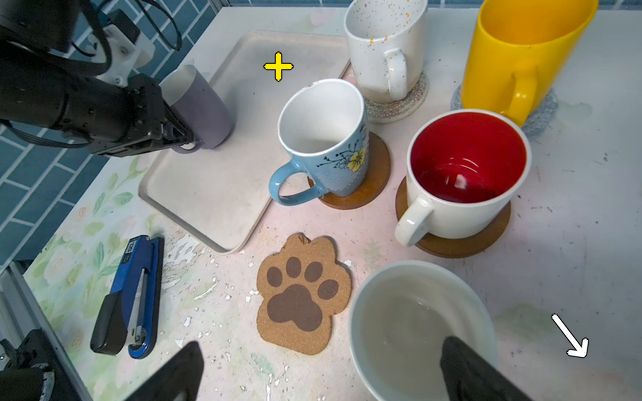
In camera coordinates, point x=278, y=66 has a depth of 46 cm.
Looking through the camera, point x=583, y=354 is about 19 cm away.
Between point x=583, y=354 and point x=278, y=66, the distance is 53 cm.
